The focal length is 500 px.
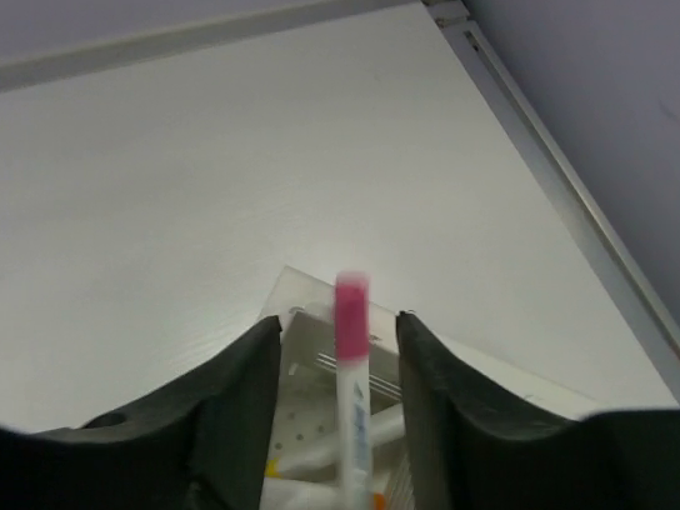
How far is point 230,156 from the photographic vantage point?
0.37 m

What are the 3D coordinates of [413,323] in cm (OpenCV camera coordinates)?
(2.0, 1.8, 13.3)

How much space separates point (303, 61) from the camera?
16.45 inches

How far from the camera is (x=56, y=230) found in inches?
13.03

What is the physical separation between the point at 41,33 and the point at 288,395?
0.36 meters

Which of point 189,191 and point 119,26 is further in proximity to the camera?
point 119,26

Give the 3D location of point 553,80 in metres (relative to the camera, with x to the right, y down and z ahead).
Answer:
(0.189, -0.155, 0.432)

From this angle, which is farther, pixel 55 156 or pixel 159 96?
pixel 159 96

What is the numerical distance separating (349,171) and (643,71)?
8.90 inches

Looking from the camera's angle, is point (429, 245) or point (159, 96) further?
point (159, 96)

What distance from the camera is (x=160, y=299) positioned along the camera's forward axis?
0.32 m

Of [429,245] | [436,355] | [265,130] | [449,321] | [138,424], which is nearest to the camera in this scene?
[138,424]

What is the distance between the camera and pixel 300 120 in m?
0.39

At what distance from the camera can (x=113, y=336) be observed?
30.7 cm

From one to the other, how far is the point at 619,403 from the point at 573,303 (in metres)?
0.07

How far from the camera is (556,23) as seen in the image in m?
0.41

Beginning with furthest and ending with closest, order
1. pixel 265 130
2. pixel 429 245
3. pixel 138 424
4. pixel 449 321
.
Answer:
1. pixel 265 130
2. pixel 429 245
3. pixel 449 321
4. pixel 138 424

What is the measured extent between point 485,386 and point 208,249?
27.6cm

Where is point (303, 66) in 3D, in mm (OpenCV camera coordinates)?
(-30, -157, 415)

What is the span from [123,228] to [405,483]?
25.3cm

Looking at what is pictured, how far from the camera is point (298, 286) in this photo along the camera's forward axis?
0.20 meters

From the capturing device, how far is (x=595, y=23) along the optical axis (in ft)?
1.23

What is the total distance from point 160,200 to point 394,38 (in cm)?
25.1
